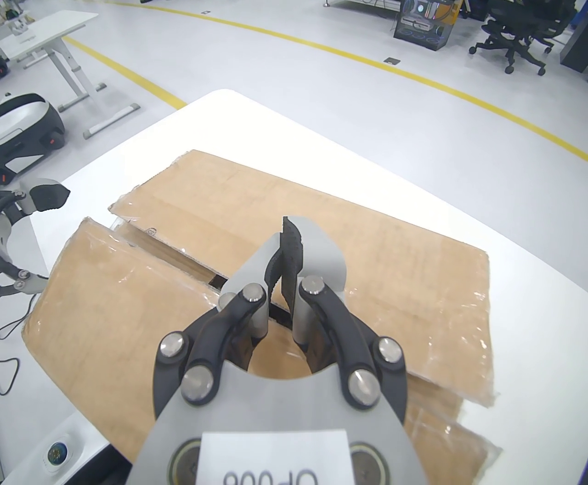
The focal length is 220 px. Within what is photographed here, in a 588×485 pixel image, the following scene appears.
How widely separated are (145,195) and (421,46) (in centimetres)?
282.5

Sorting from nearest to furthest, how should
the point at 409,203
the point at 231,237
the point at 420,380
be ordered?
the point at 420,380
the point at 231,237
the point at 409,203

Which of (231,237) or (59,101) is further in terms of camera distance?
(59,101)

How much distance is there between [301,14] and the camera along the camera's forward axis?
244.0 centimetres

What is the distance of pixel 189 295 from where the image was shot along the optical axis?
0.544 ft

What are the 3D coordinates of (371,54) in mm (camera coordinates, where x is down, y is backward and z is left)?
(-1622, -1849, -786)

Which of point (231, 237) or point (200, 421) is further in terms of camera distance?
point (231, 237)

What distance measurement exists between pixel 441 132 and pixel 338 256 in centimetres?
171.6

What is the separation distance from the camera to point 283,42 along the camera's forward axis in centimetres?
207.3

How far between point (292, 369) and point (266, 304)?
3.10 inches

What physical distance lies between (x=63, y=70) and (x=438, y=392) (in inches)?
111.28

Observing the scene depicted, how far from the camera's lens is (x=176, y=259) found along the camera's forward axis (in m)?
0.184

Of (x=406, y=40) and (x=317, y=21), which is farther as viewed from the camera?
(x=317, y=21)

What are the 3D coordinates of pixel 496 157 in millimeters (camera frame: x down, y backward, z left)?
(-469, -1201, -1270)

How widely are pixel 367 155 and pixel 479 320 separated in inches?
51.32

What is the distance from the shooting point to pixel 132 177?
479mm

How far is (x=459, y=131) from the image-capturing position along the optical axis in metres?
1.320

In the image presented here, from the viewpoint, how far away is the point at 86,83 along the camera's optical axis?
1393mm

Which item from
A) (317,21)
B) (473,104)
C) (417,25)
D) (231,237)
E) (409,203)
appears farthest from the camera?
(317,21)

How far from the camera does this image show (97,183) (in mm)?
481

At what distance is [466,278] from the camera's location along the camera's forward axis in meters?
0.158

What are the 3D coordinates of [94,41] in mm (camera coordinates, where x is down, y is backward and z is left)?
(-2607, -2640, 2513)

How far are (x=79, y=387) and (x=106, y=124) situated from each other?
2.095m
